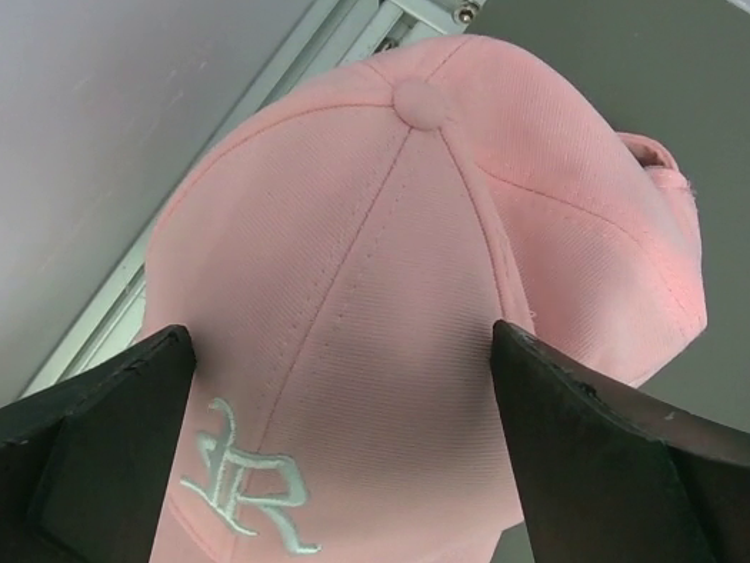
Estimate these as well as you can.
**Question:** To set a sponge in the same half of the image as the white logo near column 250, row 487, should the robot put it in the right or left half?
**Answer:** left

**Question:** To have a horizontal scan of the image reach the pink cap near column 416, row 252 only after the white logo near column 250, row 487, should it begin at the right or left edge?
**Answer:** left

